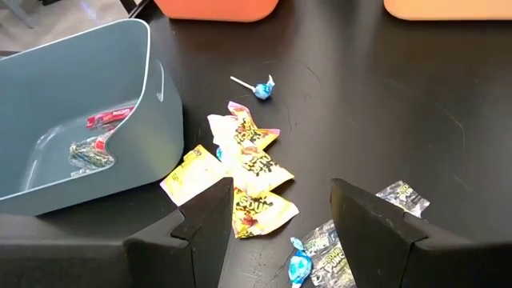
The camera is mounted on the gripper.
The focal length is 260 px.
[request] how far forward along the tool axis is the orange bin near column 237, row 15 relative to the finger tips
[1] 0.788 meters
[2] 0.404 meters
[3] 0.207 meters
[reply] 2
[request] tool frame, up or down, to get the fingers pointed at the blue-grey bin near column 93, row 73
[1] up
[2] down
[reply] 1
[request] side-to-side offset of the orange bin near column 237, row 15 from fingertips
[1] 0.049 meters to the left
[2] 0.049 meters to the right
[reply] 1
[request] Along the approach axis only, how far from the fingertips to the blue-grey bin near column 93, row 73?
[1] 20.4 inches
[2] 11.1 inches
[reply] 2
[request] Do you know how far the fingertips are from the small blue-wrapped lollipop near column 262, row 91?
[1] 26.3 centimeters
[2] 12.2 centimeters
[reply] 1
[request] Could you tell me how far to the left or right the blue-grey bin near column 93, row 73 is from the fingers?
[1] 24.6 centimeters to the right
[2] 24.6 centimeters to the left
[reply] 2
